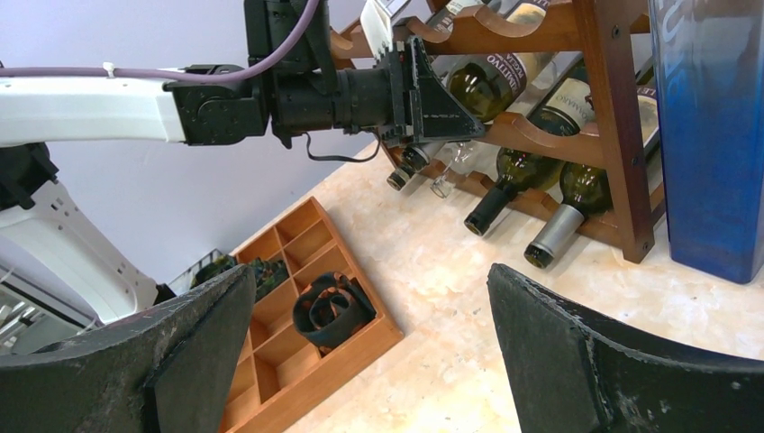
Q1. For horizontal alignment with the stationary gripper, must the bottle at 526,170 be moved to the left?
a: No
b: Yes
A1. b

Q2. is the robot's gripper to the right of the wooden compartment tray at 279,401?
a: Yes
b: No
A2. a

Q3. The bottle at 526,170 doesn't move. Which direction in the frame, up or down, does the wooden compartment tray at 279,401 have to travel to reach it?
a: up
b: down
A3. a

